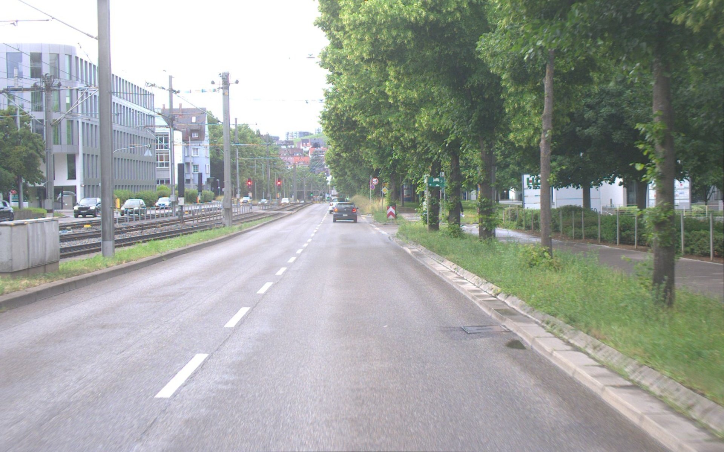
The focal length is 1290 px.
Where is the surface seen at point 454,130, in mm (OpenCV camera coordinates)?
(2993, -2851, 40832)

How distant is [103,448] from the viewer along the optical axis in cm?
804

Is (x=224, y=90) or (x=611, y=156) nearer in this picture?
(x=611, y=156)

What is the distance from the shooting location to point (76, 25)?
30.5 m

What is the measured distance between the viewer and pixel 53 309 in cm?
1832

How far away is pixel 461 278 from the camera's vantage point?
24.2 metres

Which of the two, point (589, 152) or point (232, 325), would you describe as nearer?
point (232, 325)

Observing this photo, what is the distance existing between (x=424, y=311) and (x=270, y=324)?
9.53 ft

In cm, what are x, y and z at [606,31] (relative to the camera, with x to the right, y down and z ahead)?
(279, -214, 1461)

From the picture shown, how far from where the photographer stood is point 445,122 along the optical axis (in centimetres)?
4018

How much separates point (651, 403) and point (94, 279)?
16.2 meters

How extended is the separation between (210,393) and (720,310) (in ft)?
25.7

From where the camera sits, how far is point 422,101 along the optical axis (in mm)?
40880

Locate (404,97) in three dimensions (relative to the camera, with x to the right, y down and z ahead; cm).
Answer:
(142, -388, 4063)

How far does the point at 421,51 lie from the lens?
115 feet

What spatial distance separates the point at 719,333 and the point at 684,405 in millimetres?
4165

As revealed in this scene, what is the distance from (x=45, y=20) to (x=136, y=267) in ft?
22.2

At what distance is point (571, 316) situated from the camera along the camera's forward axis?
13.8 meters

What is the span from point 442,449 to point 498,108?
83.2ft

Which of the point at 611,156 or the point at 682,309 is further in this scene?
the point at 611,156

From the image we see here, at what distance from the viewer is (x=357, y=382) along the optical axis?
1091cm

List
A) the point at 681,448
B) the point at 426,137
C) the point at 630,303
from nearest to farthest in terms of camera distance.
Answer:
the point at 681,448 < the point at 630,303 < the point at 426,137

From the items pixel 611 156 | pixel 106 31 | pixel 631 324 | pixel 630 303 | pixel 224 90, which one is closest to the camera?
pixel 631 324
